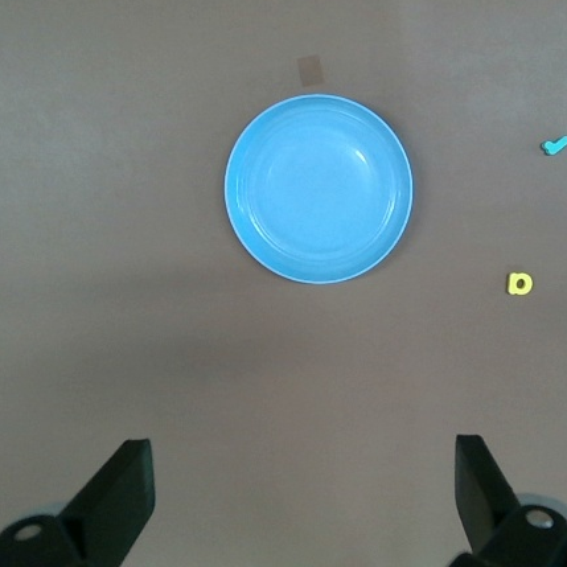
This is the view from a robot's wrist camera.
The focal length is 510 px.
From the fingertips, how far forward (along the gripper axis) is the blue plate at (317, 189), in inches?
I'd say 15.8 in.

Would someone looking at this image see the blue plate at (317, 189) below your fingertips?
No.

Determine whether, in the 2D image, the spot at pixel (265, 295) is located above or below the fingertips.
The spot at pixel (265, 295) appears above the fingertips in the 2D image.

